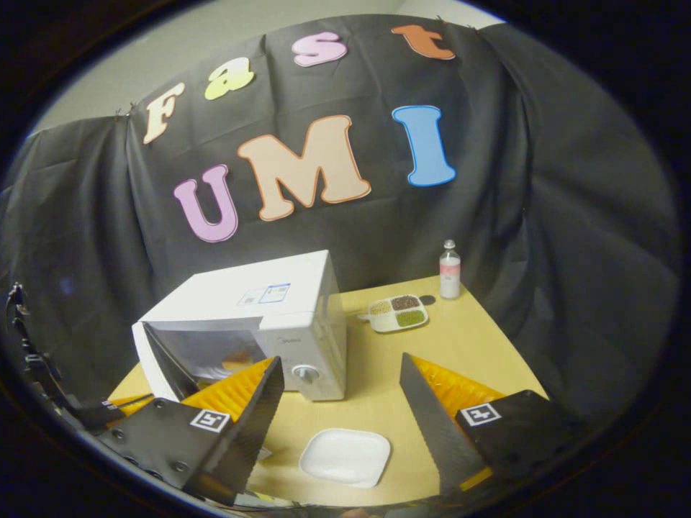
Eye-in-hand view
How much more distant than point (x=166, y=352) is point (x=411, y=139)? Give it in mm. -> 214 millimeters
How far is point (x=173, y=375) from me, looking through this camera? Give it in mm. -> 371 millimeters
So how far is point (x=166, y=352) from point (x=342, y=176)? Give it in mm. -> 736 millimeters
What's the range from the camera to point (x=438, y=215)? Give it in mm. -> 705 millimeters
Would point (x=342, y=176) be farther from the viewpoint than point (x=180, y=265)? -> no
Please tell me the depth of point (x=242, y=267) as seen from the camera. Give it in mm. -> 571 millimeters
